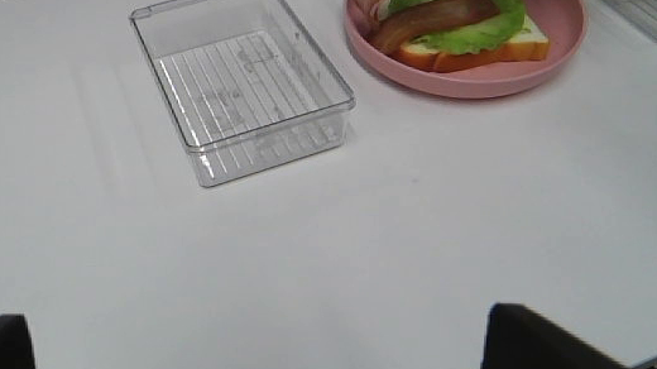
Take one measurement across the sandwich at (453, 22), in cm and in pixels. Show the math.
True size: about 13.2 cm
Opposite edges: (373, 33), (526, 12)
Size in pixels = sqrt((526 - 373)^2 + (33 - 12)^2) = 154 px
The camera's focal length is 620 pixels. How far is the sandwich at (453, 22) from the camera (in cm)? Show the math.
Distance from the camera = focal length * true size / size in pixels = 620 * 13.2 / 154 = 53.1 cm
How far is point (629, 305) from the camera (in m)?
0.393
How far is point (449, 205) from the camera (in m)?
0.453
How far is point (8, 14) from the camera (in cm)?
64.3
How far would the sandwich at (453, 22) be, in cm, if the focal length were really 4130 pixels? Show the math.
Distance from the camera = focal length * true size / size in pixels = 4130 * 13.2 / 154 = 354.0 cm
